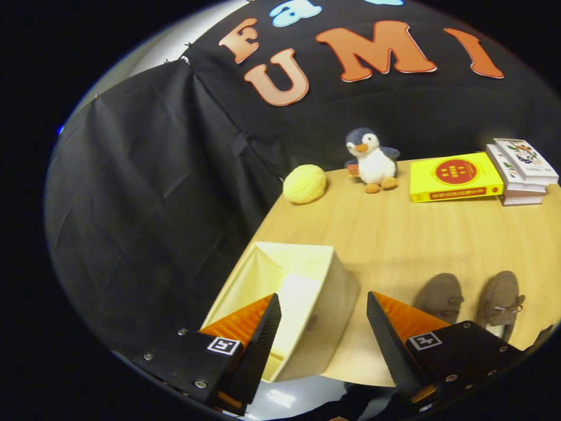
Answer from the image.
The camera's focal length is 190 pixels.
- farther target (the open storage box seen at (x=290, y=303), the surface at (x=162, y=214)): the surface at (x=162, y=214)
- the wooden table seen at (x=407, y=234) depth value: 14.6 in
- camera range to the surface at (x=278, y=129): 36.9 in
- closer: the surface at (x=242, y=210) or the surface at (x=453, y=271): the surface at (x=453, y=271)
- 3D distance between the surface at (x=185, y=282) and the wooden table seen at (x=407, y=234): 40.1 in
